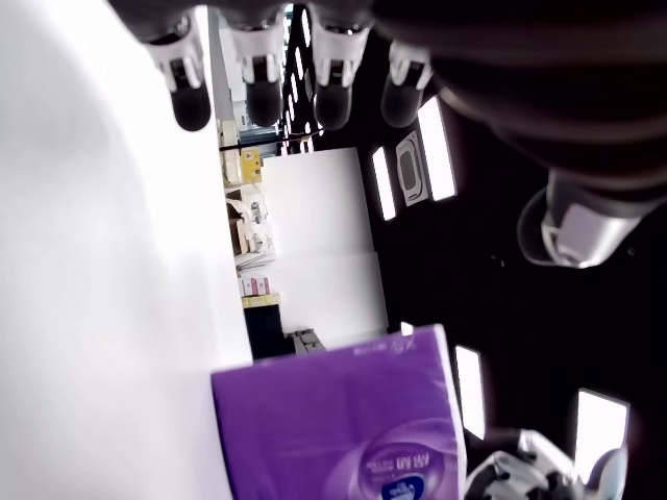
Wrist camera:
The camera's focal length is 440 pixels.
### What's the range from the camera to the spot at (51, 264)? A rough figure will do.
7 cm

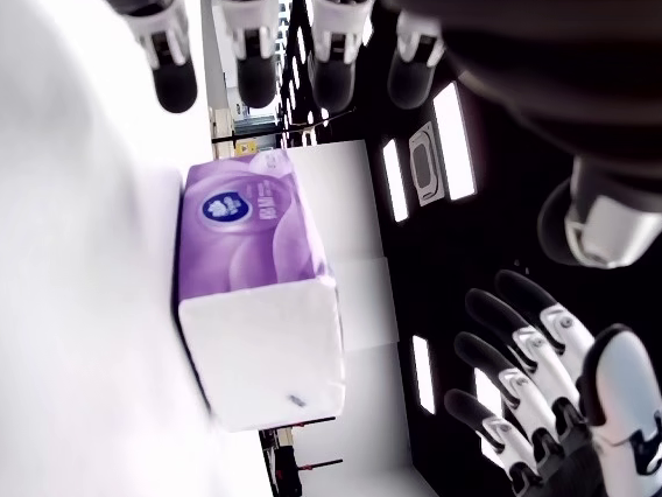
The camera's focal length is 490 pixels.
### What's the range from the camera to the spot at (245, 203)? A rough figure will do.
24 cm

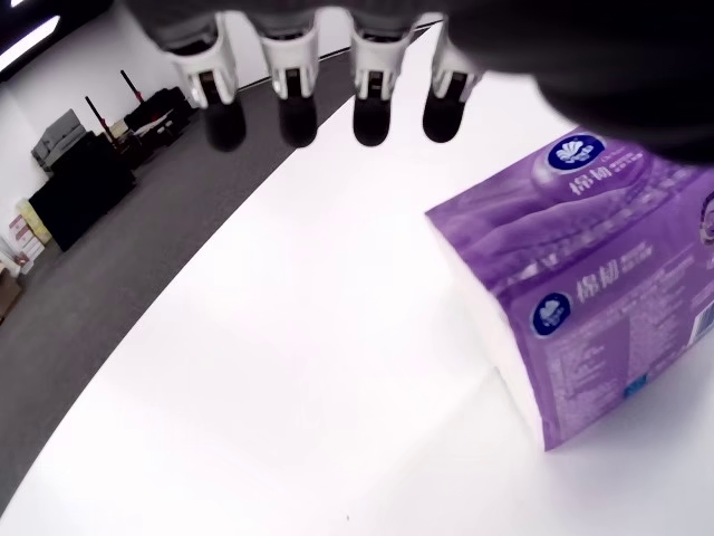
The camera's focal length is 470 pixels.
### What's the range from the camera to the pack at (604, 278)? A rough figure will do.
12 cm

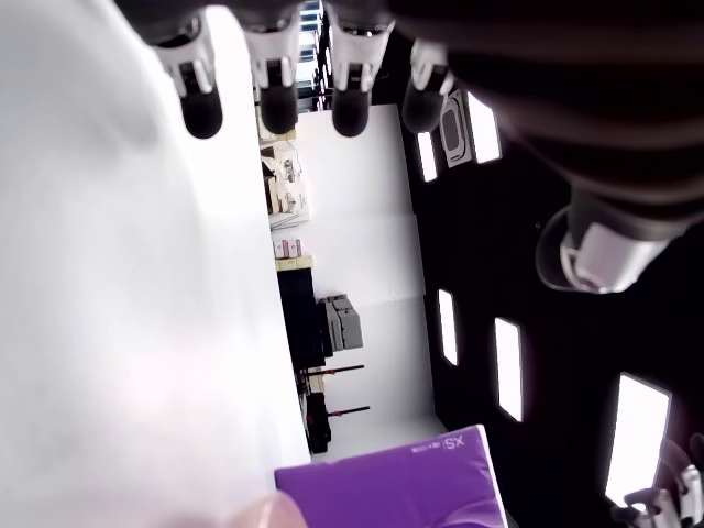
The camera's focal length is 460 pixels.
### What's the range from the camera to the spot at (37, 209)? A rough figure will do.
7 cm

